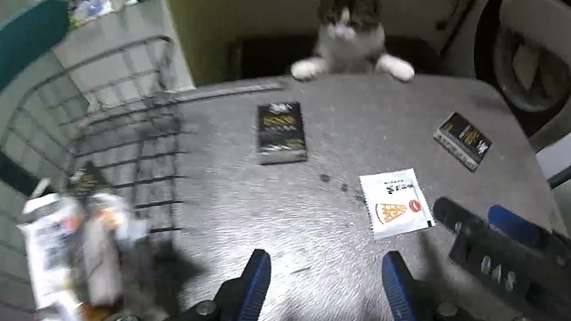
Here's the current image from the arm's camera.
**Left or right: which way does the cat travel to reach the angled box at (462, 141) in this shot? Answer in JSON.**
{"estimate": "right"}

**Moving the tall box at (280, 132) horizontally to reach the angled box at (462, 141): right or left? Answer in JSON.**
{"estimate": "right"}

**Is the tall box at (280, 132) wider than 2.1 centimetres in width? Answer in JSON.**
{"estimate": true}

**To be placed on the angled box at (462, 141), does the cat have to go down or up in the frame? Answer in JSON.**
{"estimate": "down"}

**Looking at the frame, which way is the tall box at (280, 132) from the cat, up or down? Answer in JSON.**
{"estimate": "down"}

